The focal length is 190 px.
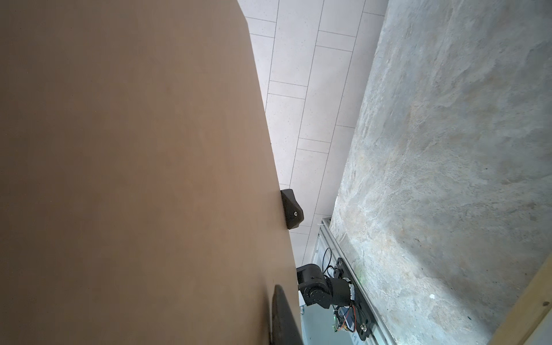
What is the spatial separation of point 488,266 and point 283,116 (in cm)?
60.3

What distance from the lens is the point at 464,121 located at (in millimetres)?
297

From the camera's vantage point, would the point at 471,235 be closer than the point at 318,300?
Yes

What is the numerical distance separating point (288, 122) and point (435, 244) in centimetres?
53.2

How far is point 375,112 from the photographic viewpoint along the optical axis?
1.795 ft

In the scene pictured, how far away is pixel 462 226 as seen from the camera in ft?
0.926

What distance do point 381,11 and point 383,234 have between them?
0.631m

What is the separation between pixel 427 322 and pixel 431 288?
53 mm

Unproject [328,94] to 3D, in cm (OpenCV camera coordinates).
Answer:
(21.5, -29.7, 67.2)

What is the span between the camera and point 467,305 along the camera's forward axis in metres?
0.263

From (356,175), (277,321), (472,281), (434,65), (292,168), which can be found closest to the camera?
(277,321)

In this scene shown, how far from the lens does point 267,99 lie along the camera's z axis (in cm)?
68.2

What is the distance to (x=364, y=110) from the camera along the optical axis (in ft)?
1.980

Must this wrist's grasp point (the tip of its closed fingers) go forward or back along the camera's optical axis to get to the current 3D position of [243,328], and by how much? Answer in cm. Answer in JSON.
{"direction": "back", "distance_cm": 2.9}

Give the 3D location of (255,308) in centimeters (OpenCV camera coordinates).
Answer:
(-0.4, 4.6, 7.8)

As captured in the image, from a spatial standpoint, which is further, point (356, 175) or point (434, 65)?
point (356, 175)

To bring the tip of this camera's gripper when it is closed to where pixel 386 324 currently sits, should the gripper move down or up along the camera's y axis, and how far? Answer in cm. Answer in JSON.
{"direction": "down", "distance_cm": 22.5}

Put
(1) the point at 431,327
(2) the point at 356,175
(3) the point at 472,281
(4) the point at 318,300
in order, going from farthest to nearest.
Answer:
1. (2) the point at 356,175
2. (4) the point at 318,300
3. (1) the point at 431,327
4. (3) the point at 472,281

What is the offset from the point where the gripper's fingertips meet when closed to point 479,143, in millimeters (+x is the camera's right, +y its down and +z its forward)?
(302, -107, 179)

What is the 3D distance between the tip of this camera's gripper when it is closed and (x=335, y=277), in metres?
0.625

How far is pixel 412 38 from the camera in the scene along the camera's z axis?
17.11 inches

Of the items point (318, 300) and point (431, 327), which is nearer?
point (431, 327)

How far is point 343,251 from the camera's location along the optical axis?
640 millimetres

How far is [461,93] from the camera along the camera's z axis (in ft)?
1.014

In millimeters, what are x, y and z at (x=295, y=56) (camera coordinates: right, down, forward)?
(95, -403, 640)

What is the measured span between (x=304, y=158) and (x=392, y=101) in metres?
0.327

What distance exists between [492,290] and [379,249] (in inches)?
8.72
